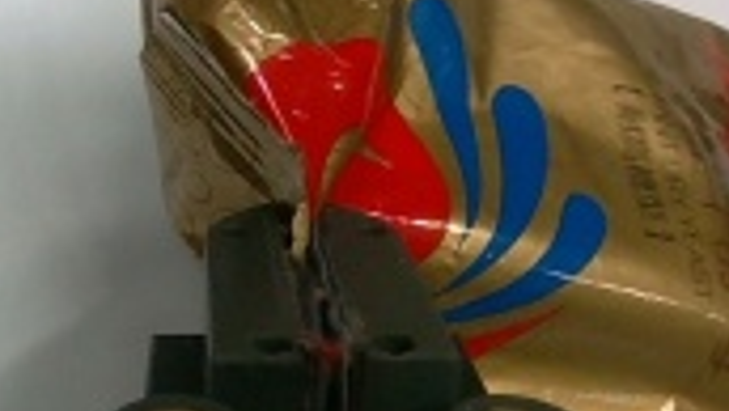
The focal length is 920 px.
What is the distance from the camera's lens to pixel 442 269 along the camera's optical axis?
101mm

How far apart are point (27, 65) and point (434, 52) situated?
87 mm

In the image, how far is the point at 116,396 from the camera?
13.6 cm

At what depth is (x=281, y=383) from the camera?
77 mm

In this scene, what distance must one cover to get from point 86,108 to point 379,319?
0.10m

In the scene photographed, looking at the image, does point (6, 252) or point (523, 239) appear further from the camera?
point (6, 252)

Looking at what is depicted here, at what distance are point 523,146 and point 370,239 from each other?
0.03m

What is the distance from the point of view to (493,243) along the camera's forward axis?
10.2 centimetres

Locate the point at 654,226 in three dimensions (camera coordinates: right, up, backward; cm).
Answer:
(3.3, -0.3, -11.5)

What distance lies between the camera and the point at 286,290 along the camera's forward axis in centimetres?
8.8

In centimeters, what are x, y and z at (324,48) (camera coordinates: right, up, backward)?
(-0.5, 1.7, -10.0)

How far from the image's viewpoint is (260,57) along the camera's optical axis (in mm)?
96

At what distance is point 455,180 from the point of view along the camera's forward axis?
0.10 meters

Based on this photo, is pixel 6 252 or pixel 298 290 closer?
pixel 298 290

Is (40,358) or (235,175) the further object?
(40,358)

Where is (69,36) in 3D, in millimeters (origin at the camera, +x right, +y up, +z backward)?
(-56, 32, -170)

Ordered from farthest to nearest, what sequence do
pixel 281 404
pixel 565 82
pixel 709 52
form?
pixel 709 52, pixel 565 82, pixel 281 404

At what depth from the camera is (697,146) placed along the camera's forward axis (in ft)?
0.43

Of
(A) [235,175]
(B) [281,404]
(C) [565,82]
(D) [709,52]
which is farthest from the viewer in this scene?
(D) [709,52]

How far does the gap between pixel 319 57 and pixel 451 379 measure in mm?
39

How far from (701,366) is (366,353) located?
5.5cm

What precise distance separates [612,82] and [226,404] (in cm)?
7.4

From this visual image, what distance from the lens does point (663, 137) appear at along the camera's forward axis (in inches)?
4.98
